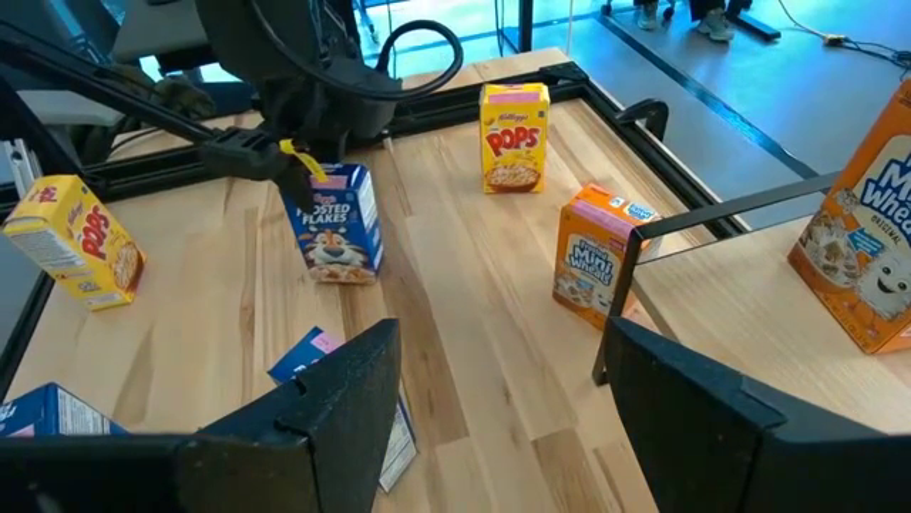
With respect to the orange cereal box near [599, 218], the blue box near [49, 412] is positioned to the left in the frame.
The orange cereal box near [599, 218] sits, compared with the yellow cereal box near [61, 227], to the right in the photo.
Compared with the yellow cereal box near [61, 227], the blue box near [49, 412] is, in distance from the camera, closer.
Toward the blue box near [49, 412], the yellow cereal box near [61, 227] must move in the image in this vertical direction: down.
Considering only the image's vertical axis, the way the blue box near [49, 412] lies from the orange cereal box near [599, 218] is down.
